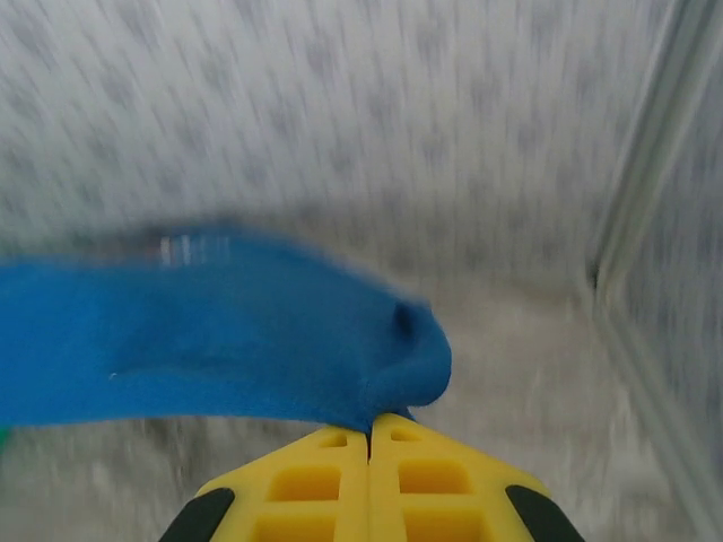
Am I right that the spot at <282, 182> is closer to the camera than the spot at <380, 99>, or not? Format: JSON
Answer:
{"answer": false}
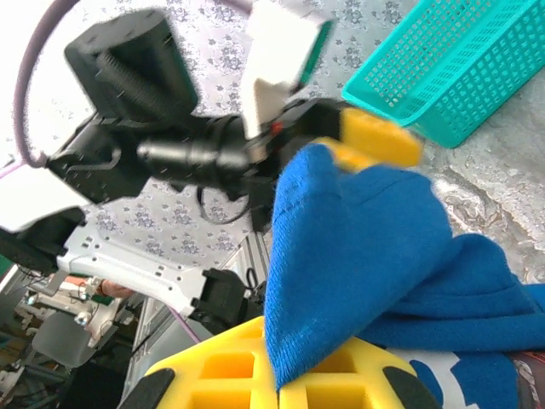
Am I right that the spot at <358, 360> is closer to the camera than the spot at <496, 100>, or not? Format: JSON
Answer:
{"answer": true}
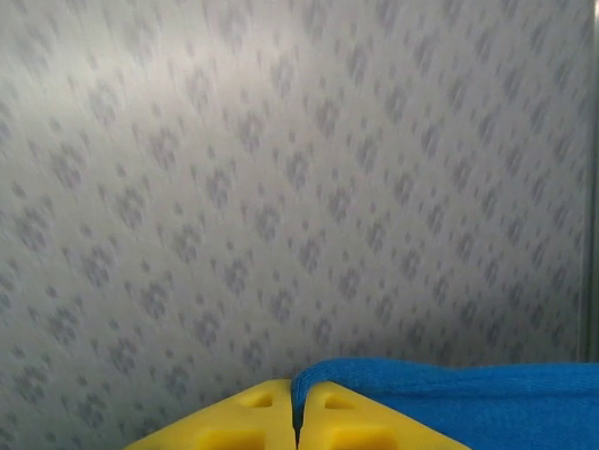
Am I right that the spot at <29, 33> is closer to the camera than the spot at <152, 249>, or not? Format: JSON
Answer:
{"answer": true}
